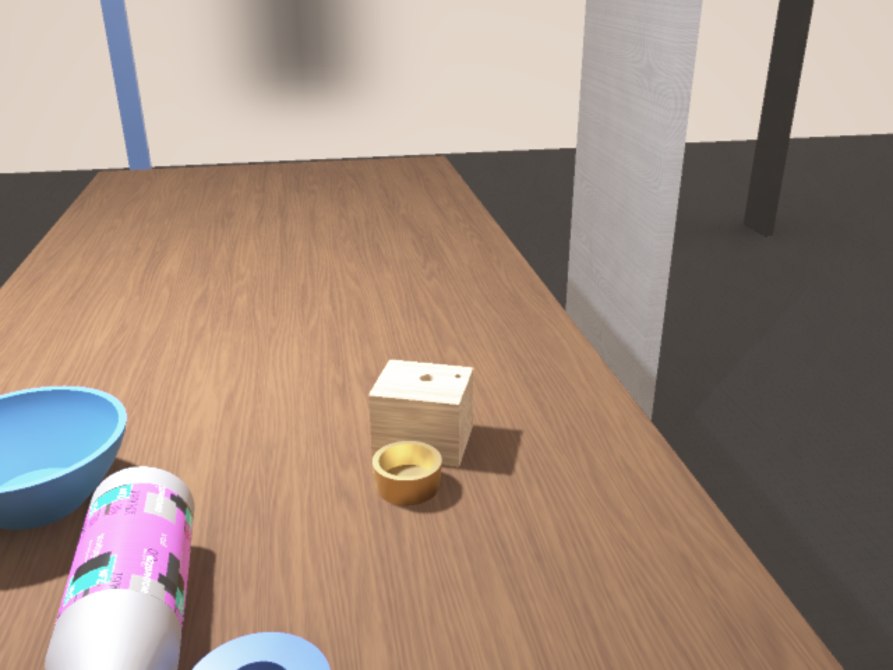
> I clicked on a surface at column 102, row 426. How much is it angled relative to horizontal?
61°
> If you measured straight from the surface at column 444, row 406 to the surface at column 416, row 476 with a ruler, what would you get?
2.1 inches
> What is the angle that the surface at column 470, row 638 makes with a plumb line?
90°
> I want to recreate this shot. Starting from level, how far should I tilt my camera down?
25°
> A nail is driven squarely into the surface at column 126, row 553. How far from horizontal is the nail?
80°
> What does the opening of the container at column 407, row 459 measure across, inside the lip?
1.5 inches
